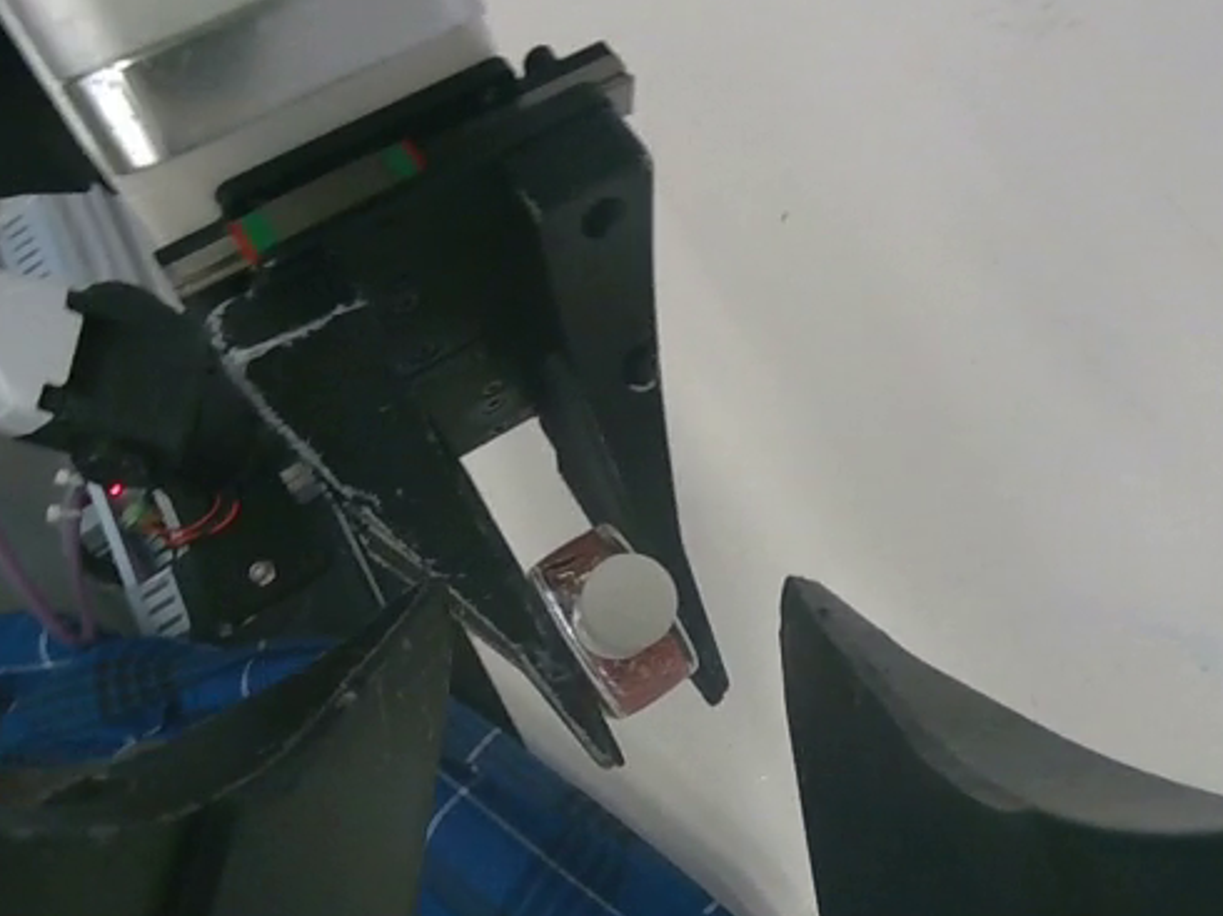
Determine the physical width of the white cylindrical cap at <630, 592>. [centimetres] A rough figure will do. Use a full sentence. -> The breadth of the white cylindrical cap at <630, 592> is about 2 cm.
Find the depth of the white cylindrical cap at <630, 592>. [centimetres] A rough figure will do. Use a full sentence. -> Seen from the camera, the white cylindrical cap at <630, 592> lies at a depth of 18 cm.
